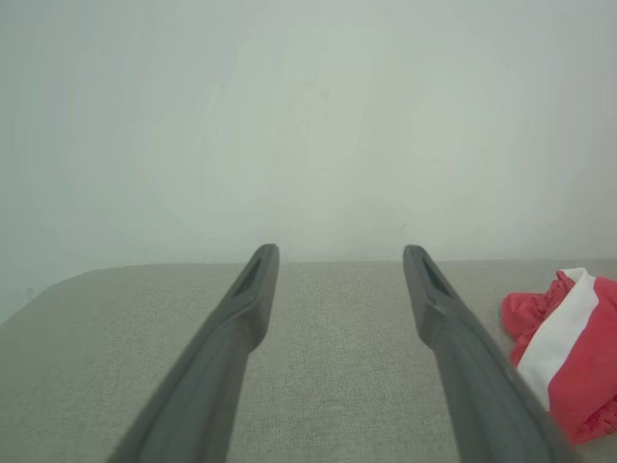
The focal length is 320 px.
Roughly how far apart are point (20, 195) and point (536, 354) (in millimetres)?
814

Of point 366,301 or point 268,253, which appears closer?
point 268,253

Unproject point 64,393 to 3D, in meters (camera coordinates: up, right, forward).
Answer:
(-0.137, -0.206, 0.260)

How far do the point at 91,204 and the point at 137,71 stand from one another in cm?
25.7

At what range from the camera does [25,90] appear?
1.742ft

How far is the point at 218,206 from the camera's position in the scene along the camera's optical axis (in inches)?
24.28

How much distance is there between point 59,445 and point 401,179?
1.970ft

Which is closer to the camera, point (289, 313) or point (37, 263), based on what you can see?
point (289, 313)

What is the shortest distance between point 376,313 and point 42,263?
0.68 m

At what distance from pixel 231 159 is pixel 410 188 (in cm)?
35.4

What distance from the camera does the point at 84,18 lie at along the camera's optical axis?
50.4cm

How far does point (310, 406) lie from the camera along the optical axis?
24.5cm

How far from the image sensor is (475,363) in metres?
0.06

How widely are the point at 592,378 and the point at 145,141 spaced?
670 millimetres

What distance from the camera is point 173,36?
0.52m

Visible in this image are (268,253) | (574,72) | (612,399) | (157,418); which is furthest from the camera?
(574,72)

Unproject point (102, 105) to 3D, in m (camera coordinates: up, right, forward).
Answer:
(0.213, -0.349, 0.548)

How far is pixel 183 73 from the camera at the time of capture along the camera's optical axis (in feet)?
1.76

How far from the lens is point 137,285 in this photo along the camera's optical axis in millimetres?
425

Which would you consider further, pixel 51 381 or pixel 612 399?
pixel 51 381

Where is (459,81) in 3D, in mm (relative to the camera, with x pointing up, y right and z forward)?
(276, 277, 560)

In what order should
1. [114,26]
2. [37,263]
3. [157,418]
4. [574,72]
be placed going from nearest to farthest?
[157,418] < [114,26] < [574,72] < [37,263]

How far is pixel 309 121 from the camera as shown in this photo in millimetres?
573
